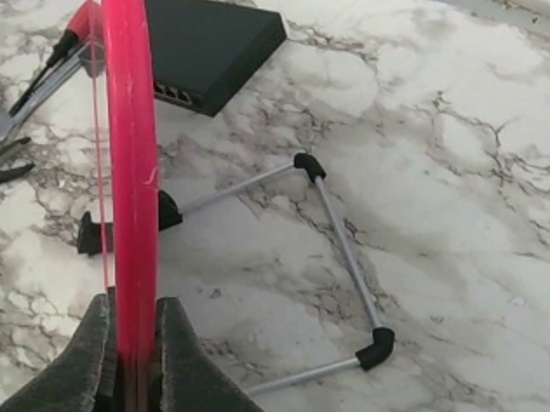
What is the distance between the camera and the spot at (488, 284) (millimeters)? Reply in plain English.
Answer: In this image, the depth of the spot at (488, 284) is roughly 384 mm.
From the camera's point of view, is the spot at (446, 134) or the spot at (373, 358) farther away? Reply in plain English.
Answer: Checking the spot at (373, 358) against the spot at (446, 134), the farther from the camera turns out to be the spot at (446, 134).
What's the depth to the spot at (375, 33) (millimeters)? Reply in plain English.
Answer: The spot at (375, 33) appears at a camera distance of 546 mm.
